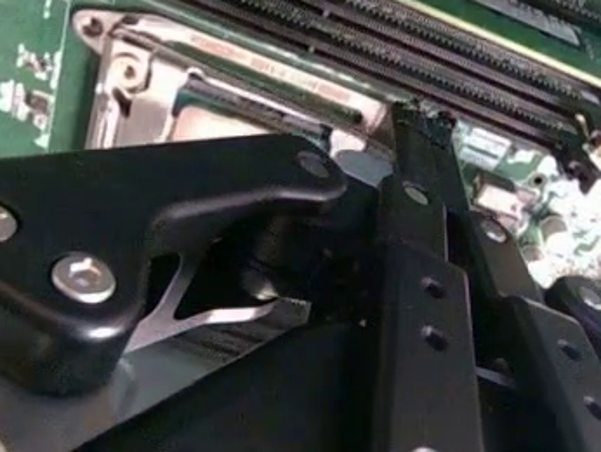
The camera sees point 358,308 at a depth of 9.4cm.
Point 499,186 lies at roughly 18.6cm from the camera.
The camera sees point 457,167 at a depth of 14.7cm.
From the viewpoint, point 508,150 is farther than point 7,378 by approximately 11.0cm.
The scene depth at point 230,84 is 17.6cm.
The real-world distance between point 230,84 and point 567,49 is approximately 8.3cm.
Point 567,49 appears at a camera distance of 13.7cm.
